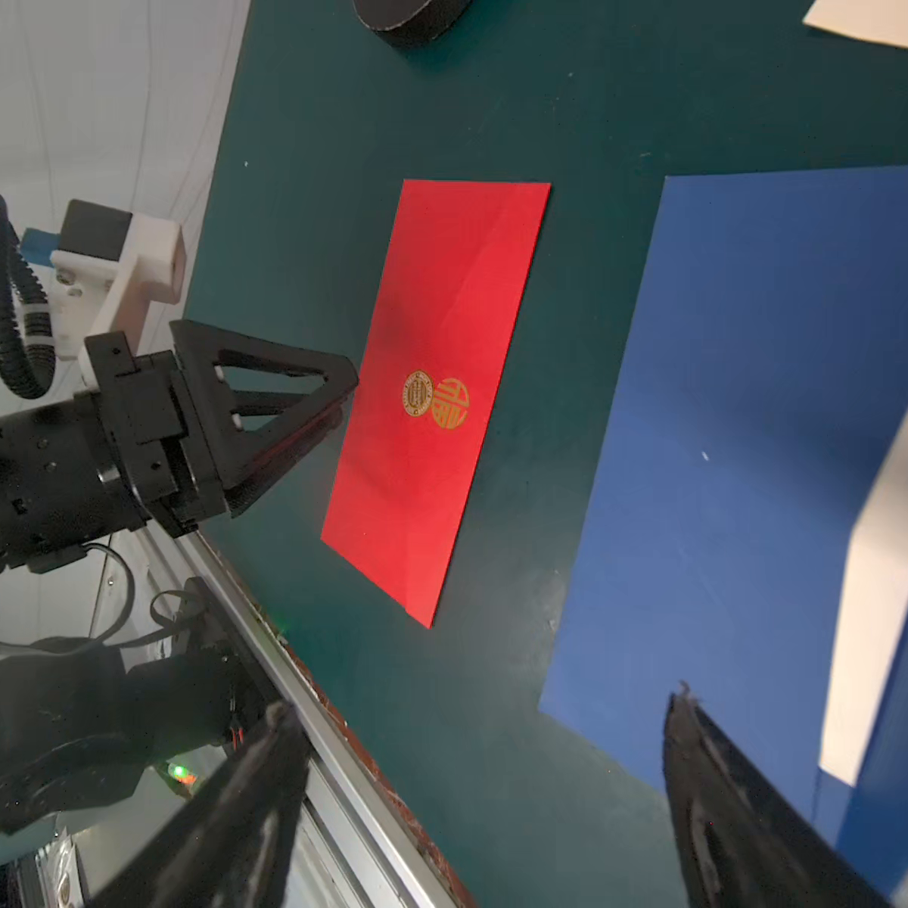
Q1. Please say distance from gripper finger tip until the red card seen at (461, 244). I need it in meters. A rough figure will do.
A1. 0.23 meters

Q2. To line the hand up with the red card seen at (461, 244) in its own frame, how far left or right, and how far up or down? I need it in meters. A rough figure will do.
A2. Left 0.01 meters, up 0.06 meters

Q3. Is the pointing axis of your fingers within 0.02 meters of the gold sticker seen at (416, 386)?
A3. No

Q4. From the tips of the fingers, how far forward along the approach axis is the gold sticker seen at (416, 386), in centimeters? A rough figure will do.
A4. 21 centimeters

